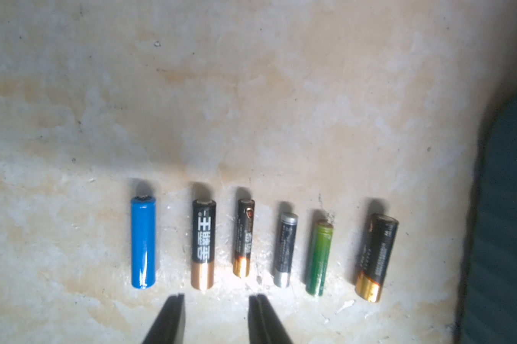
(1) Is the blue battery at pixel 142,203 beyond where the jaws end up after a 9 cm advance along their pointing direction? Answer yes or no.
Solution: no
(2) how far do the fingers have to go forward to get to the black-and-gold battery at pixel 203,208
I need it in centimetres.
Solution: About 5 cm along the axis.
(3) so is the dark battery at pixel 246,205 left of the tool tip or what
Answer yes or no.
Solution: no
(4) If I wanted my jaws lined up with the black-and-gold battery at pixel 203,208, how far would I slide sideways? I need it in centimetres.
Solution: Just about 1 cm left.
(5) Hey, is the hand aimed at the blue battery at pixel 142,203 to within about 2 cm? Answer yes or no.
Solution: no
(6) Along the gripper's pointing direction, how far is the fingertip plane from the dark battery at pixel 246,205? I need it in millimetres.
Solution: Still 57 mm.
